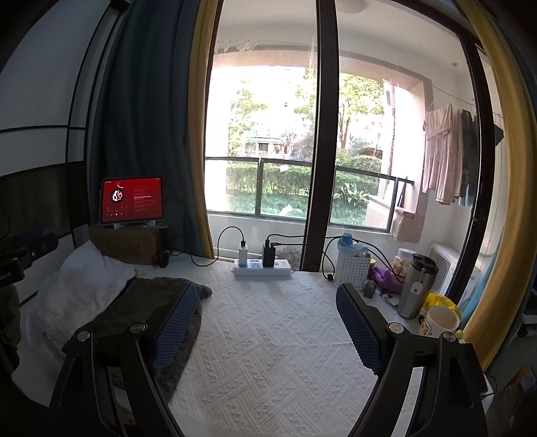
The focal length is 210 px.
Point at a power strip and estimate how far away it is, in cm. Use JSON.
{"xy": [254, 267], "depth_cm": 65.4}
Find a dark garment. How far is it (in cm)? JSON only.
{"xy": [140, 296], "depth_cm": 43.8}
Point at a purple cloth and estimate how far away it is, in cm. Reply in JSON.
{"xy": [383, 276], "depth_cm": 55.3}
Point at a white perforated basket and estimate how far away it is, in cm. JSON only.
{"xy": [351, 269], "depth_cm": 56.1}
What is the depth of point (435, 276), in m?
0.356
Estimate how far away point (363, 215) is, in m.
1.973
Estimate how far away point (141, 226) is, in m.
0.601
